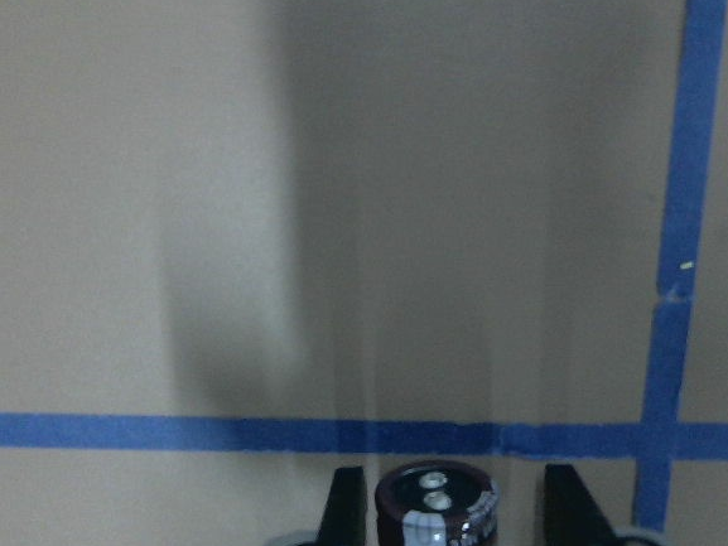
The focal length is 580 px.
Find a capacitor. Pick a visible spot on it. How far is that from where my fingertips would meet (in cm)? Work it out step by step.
Where the fingertips would meet: at (452, 499), depth ≈ 16.0 cm
Capacitor: at (435, 505), depth ≈ 13.1 cm
Ahead = object depth - fingertip depth = 13.1 - 16.0 = -2.9 cm
Right of the fingertips ≈ -0.6 cm
Down from the fingertips ≈ -0.9 cm
Distance = sqrt(ahead^2 + right^2 + down^2) = sqrt((-2.9)^2 + (-0.6)^2 + (-0.9)^2) = 3.1 cm
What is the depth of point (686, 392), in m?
0.158
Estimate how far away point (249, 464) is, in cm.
16.0
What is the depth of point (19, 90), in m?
0.140
